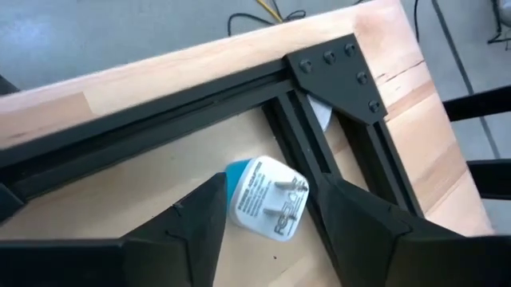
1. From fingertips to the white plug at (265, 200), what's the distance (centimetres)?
0.8 centimetres
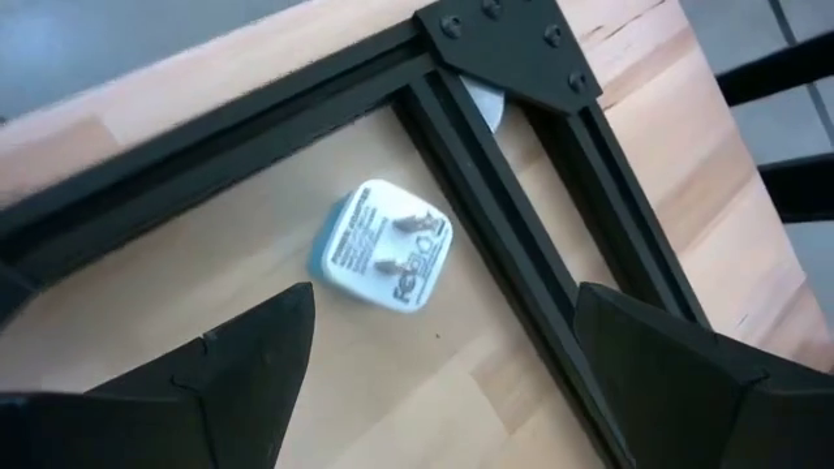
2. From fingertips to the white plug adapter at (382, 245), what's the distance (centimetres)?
2.6 centimetres
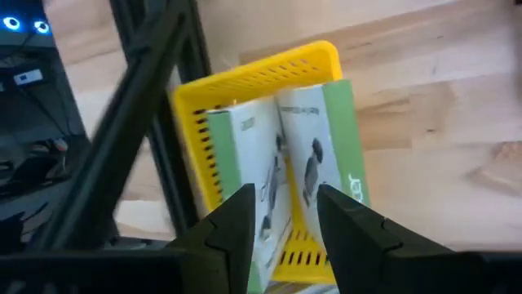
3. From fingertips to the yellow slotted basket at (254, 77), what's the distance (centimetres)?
9.7 centimetres
